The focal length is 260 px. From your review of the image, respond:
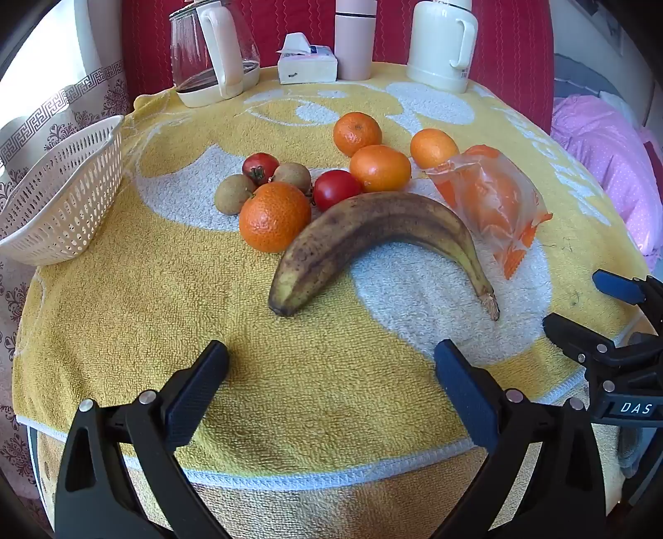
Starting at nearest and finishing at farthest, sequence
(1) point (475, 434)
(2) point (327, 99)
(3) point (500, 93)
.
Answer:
(1) point (475, 434) < (2) point (327, 99) < (3) point (500, 93)

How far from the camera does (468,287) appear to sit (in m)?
0.13

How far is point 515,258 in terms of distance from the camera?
124mm

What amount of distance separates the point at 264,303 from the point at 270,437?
65 millimetres

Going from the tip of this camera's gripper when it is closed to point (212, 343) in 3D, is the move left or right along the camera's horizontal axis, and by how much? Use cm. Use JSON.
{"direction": "left", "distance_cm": 5.1}

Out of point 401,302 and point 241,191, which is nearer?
point 401,302

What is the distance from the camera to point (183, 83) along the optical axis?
0.27 m

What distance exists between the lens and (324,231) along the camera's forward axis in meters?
0.12

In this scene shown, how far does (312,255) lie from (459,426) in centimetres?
10.4

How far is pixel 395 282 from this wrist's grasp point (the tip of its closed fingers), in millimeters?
45

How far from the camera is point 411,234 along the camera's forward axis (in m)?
0.13

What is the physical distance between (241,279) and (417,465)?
12.7 centimetres

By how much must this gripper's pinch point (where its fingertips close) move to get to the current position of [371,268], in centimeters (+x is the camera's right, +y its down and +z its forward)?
(2.3, -3.7, 0.6)

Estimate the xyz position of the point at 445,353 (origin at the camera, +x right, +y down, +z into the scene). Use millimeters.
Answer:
(49, 34, 96)

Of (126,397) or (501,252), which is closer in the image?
(126,397)

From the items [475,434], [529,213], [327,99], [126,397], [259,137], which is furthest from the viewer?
[327,99]

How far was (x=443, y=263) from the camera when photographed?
0.453ft

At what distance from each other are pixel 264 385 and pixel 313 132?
0.722 feet

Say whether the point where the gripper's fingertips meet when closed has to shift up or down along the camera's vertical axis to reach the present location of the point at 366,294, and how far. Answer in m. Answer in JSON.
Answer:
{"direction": "up", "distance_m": 0.023}

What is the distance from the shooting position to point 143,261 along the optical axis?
0.14 meters

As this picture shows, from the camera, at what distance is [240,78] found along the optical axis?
26.3cm

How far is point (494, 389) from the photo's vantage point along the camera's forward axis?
6.6cm

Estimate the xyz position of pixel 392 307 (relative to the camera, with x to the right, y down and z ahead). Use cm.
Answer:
(3.1, 1.8, 12.3)

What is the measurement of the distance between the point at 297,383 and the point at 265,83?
43.5cm

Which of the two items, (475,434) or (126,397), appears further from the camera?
(126,397)

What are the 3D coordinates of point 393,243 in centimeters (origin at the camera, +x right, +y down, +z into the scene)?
(3.8, -1.7, 14.7)

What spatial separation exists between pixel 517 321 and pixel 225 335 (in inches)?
6.14
